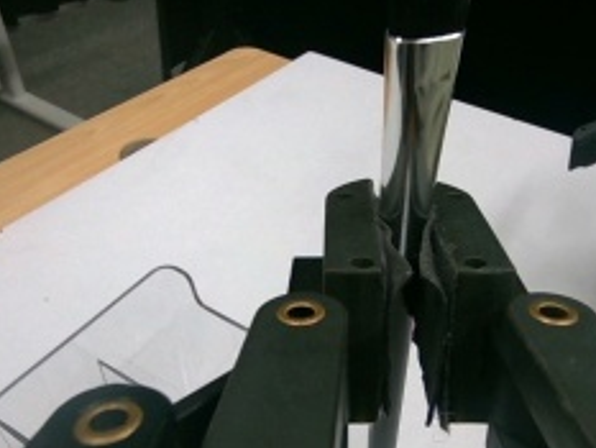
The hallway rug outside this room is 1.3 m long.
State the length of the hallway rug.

The hallway rug is 1.3 m long.

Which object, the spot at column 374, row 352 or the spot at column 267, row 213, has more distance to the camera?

spot at column 267, row 213

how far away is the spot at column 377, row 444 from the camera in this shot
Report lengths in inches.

5.2

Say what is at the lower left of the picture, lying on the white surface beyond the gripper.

A clear item with a dark outline

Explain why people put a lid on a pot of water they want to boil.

A lid traps heat and steam, so the water boils faster.

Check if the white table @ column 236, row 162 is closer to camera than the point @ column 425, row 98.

No

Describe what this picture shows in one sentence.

A dark robotic gripper with padded jaws holds a shiny silver and black rod-like object over a white surface, with a clear, dark-edged item lying at the lower left.

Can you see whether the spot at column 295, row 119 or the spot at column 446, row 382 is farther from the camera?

spot at column 295, row 119

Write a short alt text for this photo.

Dark gripper jaws clasping a shiny metallic object above a white surface.

